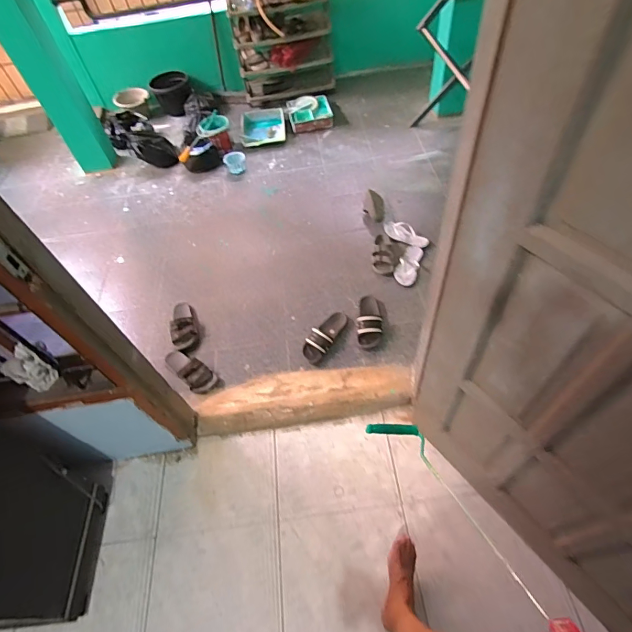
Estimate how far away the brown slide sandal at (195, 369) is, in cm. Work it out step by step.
Edges: (171, 351), (211, 391)
True size ≈ 22.7 cm
Size in the image = √((211 - 171)² + (391 - 351)²) = 57 px
Focal length ≈ 400 px
Depth = focal length · true size / size in the image = 400 · 22.7 / 57 = 159.3 cm
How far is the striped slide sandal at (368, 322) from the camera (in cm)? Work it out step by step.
Edges: (372, 296), (367, 350)
True size ≈ 22.8 cm
Size in the image = √((372 - 367)² + (350 - 296)²) = 54 px
Depth = focal length · true size / size in the image = 400 · 22.8 / 54 = 168.9 cm
